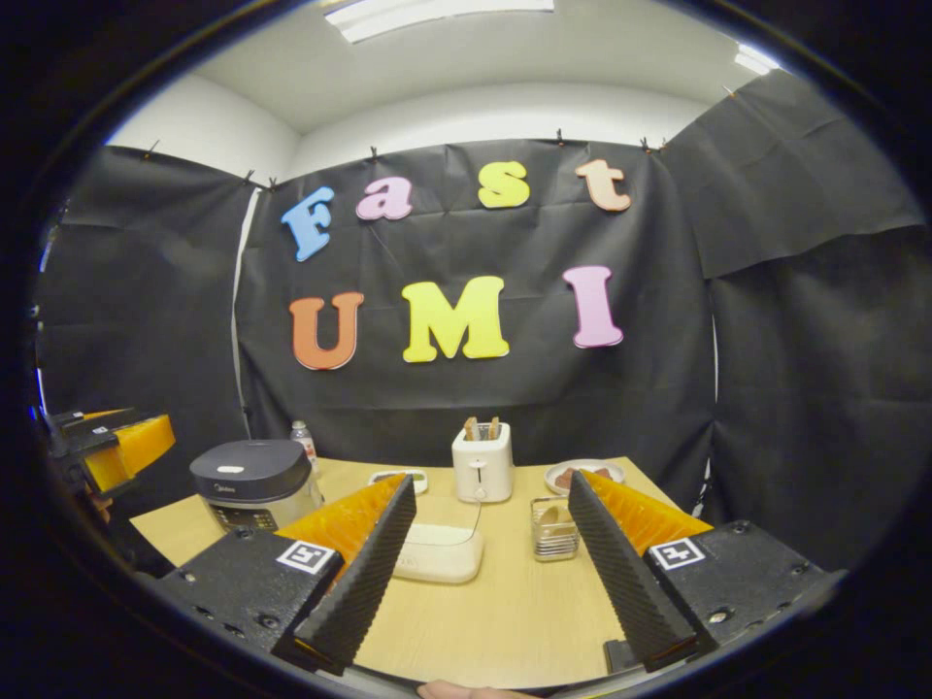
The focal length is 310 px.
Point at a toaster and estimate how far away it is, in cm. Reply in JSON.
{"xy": [482, 463], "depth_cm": 63.4}
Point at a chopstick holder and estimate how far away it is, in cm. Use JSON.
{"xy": [554, 529], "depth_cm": 38.9}
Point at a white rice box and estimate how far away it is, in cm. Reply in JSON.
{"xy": [441, 553], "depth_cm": 34.9}
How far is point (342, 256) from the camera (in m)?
1.030
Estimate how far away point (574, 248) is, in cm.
100.5
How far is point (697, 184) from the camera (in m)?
0.807
